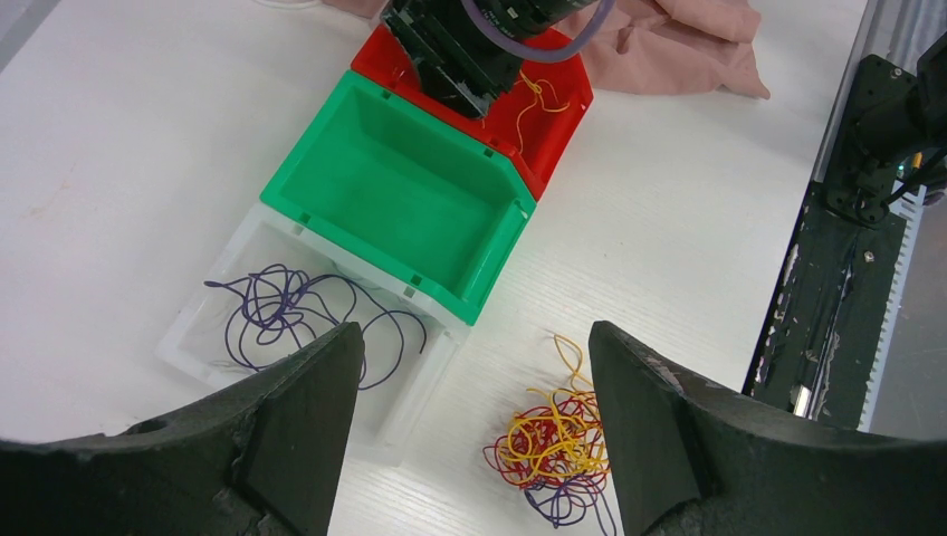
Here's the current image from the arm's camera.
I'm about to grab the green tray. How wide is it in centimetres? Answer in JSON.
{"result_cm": 11.9}
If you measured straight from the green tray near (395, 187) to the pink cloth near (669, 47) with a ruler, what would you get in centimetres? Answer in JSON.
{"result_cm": 29.6}
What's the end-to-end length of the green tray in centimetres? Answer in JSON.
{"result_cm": 18.1}
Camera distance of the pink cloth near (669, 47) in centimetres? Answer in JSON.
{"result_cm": 46.3}
